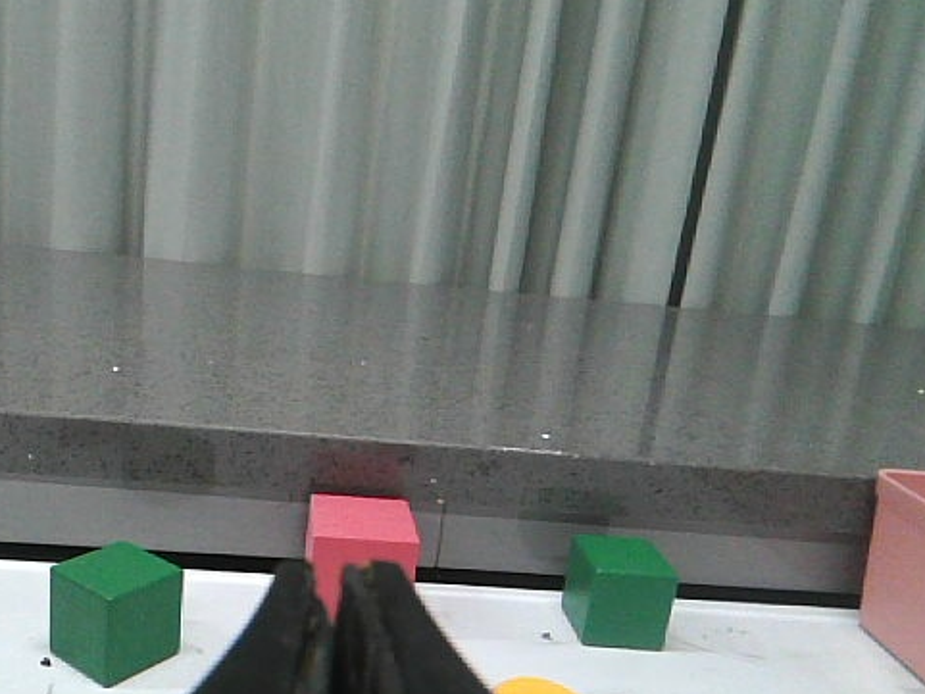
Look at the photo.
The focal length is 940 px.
Operator: How wide is the green cube at column 114, row 596, so I know how far to open the claw? Tell me briefly.
Robot: Approximately 63 millimetres.
Operator: Depth-wise, the pink bin at column 914, row 573 or the green cube at column 114, row 596: which comes first? Tell me briefly.
Robot: Looks like the green cube.
